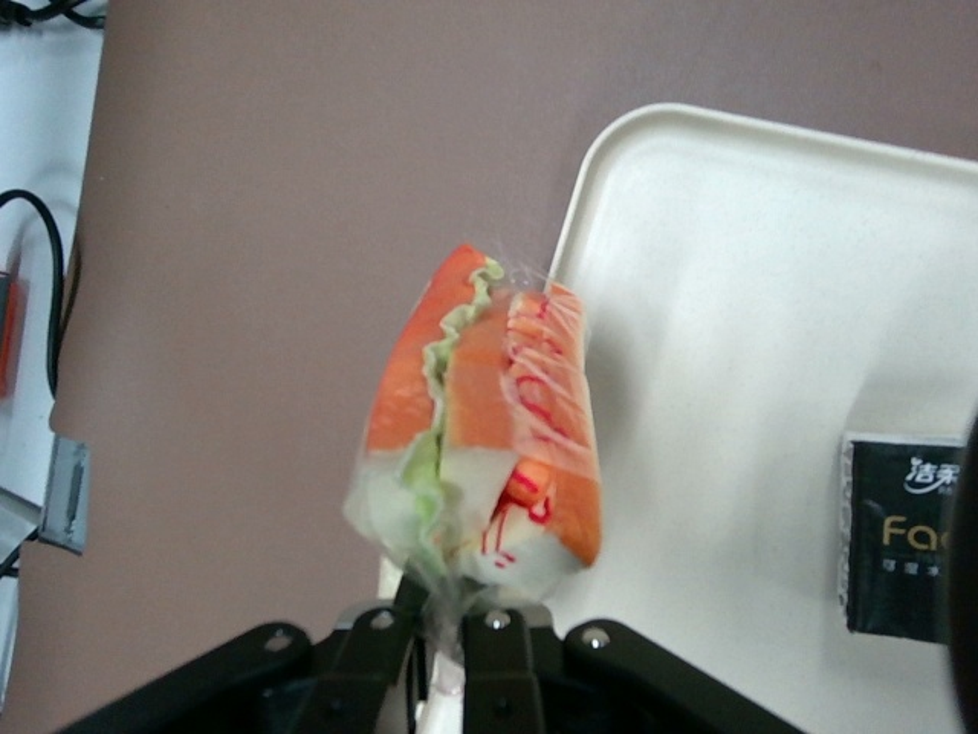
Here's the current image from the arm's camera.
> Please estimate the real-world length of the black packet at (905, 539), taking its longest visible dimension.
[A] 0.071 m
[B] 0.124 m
A
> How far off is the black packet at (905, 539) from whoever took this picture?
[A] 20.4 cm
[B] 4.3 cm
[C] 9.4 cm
A
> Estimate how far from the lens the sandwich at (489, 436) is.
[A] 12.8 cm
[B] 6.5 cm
A
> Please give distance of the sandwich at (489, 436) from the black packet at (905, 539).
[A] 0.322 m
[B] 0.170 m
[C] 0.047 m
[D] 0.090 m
B
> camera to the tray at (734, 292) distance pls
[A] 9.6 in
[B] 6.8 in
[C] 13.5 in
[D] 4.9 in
A
